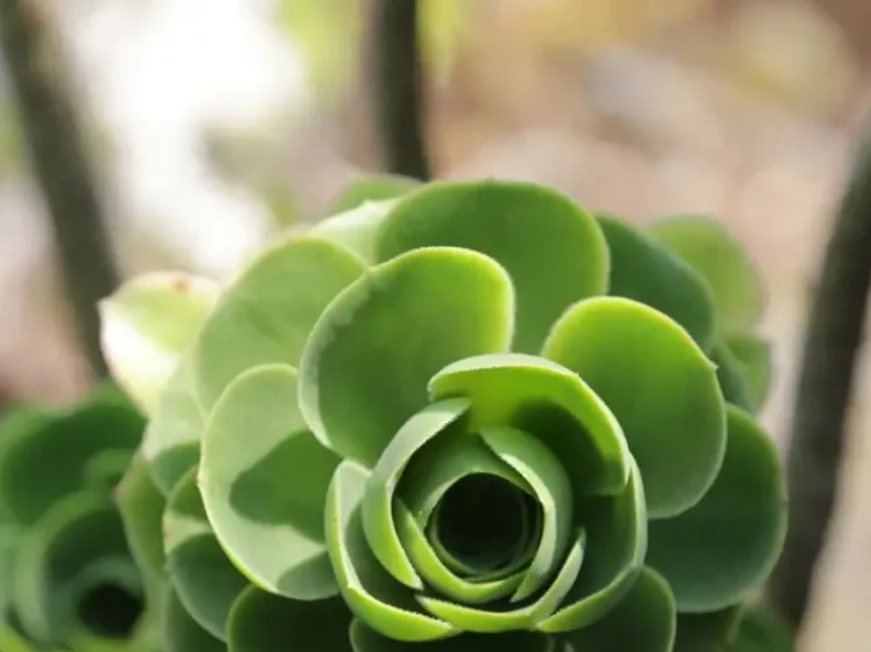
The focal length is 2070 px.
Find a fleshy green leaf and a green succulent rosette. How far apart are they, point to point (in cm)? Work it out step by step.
Fleshy green leaf: at (269, 484), depth ~ 34.9 cm
Green succulent rosette: at (451, 486), depth ~ 34.3 cm
Offset across the image ~ 3.1 cm
Depth offset = 34.9 - 34.3 = 0.6 cm
Straight-line distance = sqrt(offset across the image**2 + depth offset**2) = sqrt(3.1**2 + 0.6**2) = 3.2 cm
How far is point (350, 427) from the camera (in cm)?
34.7
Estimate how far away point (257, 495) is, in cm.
34.7
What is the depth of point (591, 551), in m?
0.340
